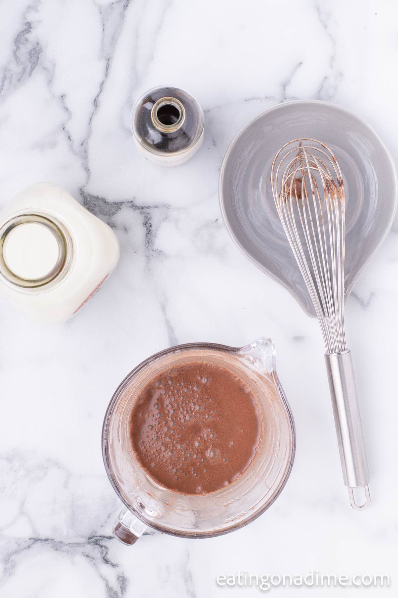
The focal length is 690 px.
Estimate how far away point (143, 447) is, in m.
0.472
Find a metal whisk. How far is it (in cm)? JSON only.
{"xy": [324, 278], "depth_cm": 49.2}
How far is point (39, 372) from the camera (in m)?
0.513
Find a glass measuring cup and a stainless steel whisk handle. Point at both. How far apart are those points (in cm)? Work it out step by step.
Glass measuring cup: at (218, 501), depth ≈ 47.3 cm
Stainless steel whisk handle: at (348, 424), depth ≈ 47.7 cm
Offset across the image ≈ 10.3 cm
Depth offset = 47.7 - 47.3 = 0.4 cm
Straight-line distance = √(offset across the image² + depth offset²) = √(10.3² + 0.4²) = 10.3 cm
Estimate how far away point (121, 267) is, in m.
0.509
